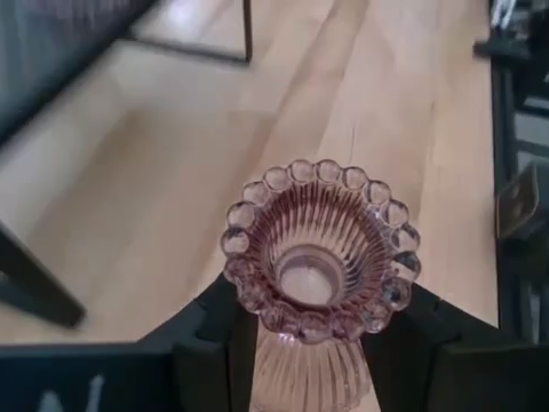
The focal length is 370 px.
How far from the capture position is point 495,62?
1.354ft

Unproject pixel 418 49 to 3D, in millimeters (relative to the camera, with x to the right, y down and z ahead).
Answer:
(166, -181, 429)

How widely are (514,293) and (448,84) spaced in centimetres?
23.7

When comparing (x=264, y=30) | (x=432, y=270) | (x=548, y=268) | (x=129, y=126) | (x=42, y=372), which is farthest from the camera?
(x=264, y=30)

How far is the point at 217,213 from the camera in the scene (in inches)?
11.35

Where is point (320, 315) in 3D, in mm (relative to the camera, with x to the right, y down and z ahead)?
(9, 21, 71)

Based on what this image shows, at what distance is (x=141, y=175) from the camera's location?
308mm

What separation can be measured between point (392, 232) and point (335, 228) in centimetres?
1.2

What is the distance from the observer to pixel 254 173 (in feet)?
1.027

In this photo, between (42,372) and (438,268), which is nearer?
(42,372)

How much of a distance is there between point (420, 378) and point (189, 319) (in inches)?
1.68

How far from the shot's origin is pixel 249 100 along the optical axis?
368 mm

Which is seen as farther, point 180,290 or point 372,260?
point 180,290

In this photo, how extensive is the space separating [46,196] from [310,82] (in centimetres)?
26.7

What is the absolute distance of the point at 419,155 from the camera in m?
0.329

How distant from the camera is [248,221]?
0.248 ft

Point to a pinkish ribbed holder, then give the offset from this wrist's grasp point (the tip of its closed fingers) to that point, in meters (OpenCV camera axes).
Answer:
[319,245], offset (0.000, -0.011, -0.026)

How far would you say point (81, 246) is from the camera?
26.8cm
